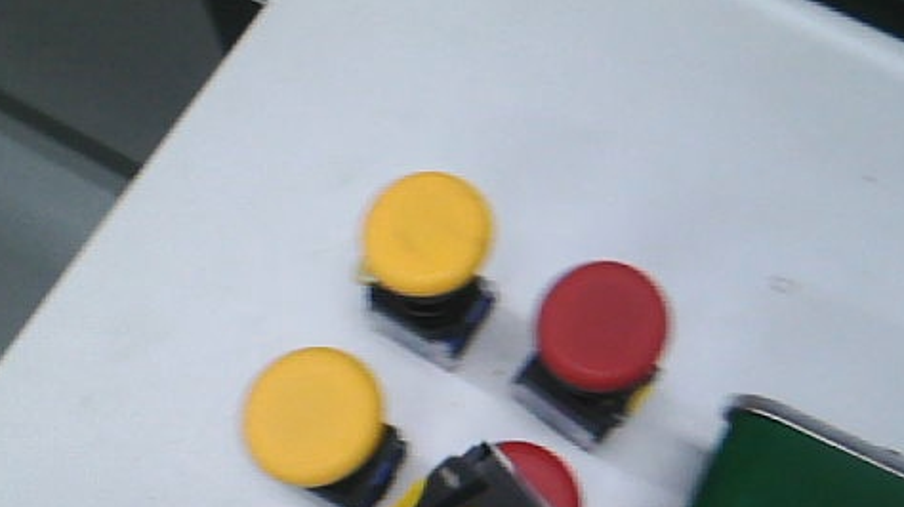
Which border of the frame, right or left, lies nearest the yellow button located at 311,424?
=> Left
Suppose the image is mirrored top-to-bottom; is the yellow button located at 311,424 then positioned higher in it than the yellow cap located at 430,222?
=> Yes
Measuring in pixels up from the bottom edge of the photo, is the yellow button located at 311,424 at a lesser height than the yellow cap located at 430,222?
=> Yes
